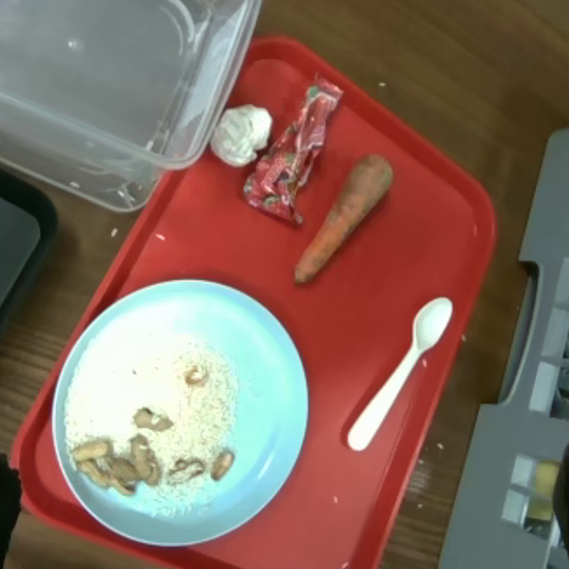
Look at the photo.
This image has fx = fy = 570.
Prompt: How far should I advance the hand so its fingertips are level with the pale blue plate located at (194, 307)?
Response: 29.2 cm

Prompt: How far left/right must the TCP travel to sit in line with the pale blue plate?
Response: Left: 6.9 cm

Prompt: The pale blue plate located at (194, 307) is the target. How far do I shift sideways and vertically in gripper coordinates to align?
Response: Left: 6.9 cm, down: 13.4 cm

